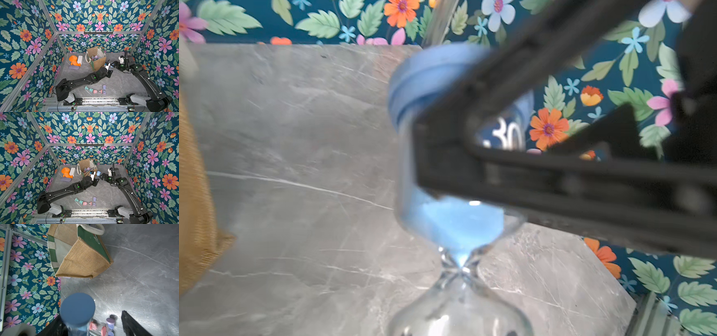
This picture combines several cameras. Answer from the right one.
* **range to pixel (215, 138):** 0.353 metres
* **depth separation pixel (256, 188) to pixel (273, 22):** 0.161 metres
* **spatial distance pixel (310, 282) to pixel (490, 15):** 0.563 metres
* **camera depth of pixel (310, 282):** 0.297 metres
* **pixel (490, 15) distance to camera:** 0.596 metres
